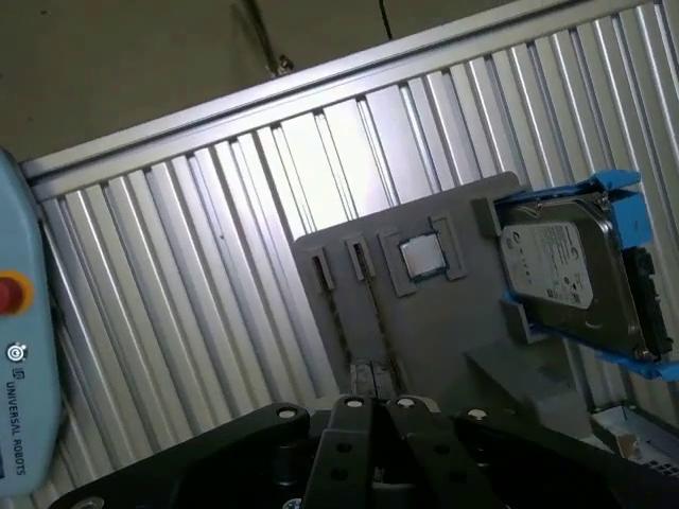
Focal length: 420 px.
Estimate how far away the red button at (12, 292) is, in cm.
33.4
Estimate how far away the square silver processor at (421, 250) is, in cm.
35.7
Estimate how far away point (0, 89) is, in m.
1.103
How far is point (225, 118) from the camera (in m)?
0.366
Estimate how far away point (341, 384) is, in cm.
36.4
